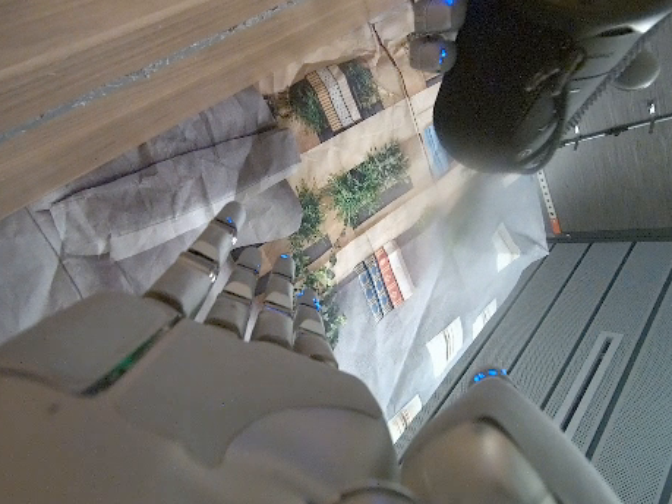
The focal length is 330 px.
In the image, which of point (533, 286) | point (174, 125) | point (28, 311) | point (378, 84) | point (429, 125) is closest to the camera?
point (28, 311)

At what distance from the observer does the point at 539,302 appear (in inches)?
80.72

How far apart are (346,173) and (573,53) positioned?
58.3 cm

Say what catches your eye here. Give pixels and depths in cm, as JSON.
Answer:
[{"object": "speaker", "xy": [513, 78], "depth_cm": 17.2}]

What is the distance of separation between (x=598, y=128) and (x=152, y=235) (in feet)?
7.297

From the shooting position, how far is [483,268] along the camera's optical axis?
98.9 centimetres

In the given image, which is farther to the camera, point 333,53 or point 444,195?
point 444,195

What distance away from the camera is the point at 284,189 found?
2.100 feet

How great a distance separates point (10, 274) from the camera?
1.378ft

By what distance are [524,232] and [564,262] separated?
134.0 cm

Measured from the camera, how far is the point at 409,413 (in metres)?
0.841

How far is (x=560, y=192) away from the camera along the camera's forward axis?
2.255 metres

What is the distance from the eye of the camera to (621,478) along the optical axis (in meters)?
1.198

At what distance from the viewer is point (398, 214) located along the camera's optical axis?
808mm

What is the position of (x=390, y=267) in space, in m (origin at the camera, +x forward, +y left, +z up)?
(0.794, -0.124, -0.035)

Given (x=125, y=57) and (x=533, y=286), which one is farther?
(x=533, y=286)

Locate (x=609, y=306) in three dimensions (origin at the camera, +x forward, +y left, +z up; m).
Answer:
(1.815, -1.374, -0.262)

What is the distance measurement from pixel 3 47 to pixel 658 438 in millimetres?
1842
